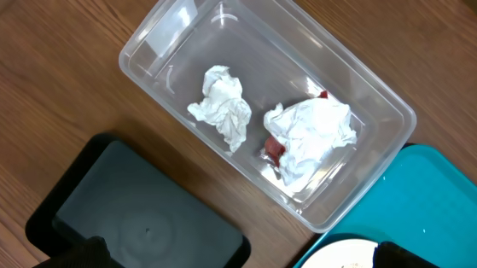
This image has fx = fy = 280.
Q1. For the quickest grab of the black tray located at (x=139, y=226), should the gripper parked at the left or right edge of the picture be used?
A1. left

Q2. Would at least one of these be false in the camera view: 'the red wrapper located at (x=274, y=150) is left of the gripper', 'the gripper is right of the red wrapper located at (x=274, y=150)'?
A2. yes

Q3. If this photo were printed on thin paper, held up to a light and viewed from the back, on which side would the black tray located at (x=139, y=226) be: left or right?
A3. right

